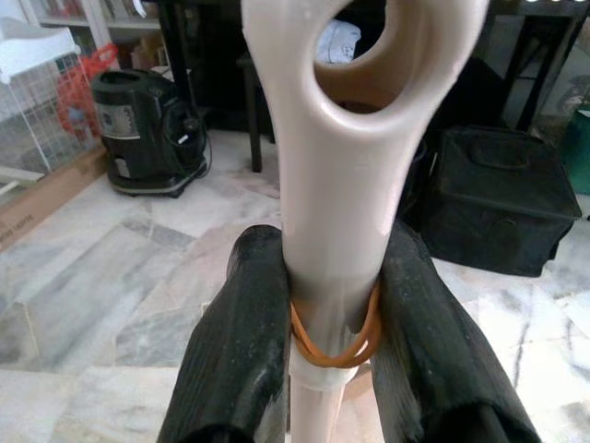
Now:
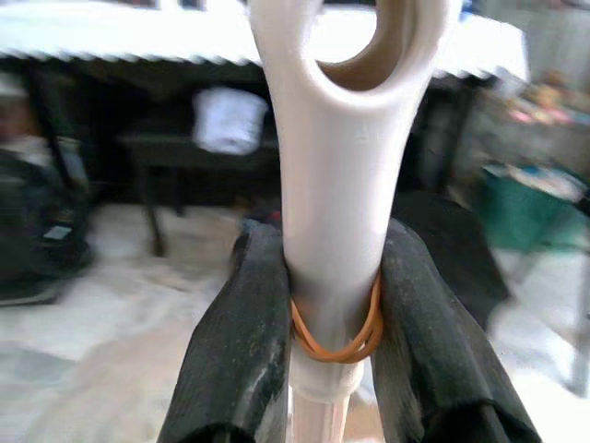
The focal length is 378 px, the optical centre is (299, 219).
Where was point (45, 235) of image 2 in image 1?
[177, 141]
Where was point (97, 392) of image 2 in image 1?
[212, 260]
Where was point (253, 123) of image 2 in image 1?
[352, 50]
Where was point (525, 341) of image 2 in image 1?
out of view
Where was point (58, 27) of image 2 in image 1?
out of view
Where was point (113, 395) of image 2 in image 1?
[224, 263]
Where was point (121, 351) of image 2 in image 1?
[229, 234]
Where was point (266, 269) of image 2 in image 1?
on the gripper
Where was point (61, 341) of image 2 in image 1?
[184, 223]
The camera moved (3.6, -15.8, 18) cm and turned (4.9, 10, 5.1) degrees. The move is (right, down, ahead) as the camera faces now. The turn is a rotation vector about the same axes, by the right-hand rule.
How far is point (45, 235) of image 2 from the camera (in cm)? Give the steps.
Match in image 1: (177, 141)
Lens distortion: small
Corrected for the turn = (177, 141) rotated by (-4.9, -10, -5.1) degrees = (96, 184)
Parallax in x = 96 - 45 = 51 px
Pixels from centre = 96 - 299 = -203 px
Depth = (focal length * move right - pixels from centre * move ahead) / parallax = (378 * 3.6 - (-203) * 18) / 51 = (1360.8 - (-3654)) / 51 = 5014.8 / 51 = 98.3 cm
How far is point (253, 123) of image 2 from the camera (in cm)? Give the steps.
Match in image 1: (352, 50)
Lens distortion: small
Corrected for the turn = (352, 50) rotated by (-4.9, -10, -5.1) degrees = (272, 87)
Parallax in y = 87 - 123 = -36 px
Pixels from centre = 87 - 219 = -132 px
Depth = (focal length * move down - pixels from centre * move ahead) / parallax = (378 * (-15.8) - (-132) * 18) / (-36) = (-5972.4 - (-2376)) / (-36) = -3596.4 / (-36) = 99.9 cm
